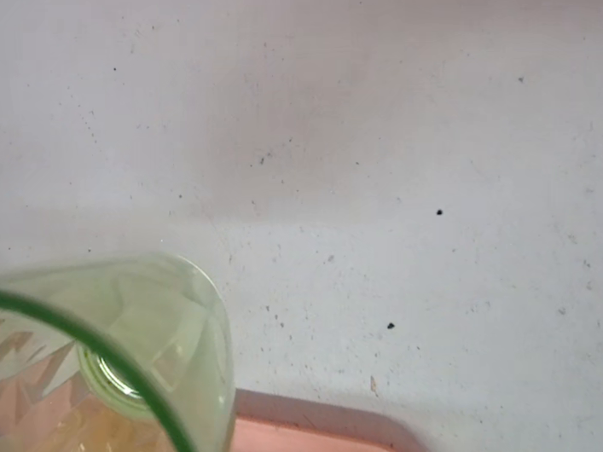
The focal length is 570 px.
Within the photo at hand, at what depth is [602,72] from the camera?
0.28 m

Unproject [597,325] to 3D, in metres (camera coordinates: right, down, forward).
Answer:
(0.127, 0.040, 0.283)

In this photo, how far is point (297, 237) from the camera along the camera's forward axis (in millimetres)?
315

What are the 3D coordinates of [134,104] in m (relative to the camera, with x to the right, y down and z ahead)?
(-0.107, -0.071, 0.342)

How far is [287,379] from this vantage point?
31.4cm

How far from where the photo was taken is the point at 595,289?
28.3cm

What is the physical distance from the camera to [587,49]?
28.6 cm

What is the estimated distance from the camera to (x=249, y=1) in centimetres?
32.6

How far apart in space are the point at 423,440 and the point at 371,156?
0.436 ft

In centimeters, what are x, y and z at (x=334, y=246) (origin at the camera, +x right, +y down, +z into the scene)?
(1.4, 0.9, 31.1)

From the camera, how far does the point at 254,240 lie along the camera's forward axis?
321 mm

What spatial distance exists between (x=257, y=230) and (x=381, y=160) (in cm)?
7.6

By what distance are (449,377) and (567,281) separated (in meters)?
0.07

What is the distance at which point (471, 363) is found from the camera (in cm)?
29.4

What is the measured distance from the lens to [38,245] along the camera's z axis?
0.36 meters

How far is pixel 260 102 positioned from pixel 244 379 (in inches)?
5.67

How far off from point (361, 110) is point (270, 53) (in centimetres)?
6.1

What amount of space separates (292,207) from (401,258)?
0.06m
